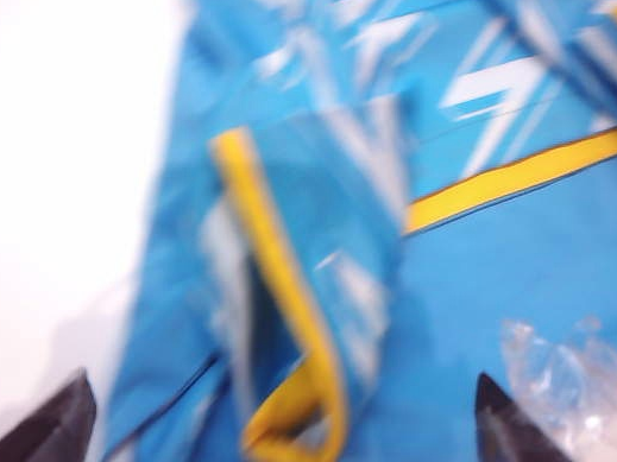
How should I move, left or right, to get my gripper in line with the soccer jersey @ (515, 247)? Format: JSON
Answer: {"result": "right"}
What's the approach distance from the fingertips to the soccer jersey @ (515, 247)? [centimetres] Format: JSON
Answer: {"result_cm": 17.0}
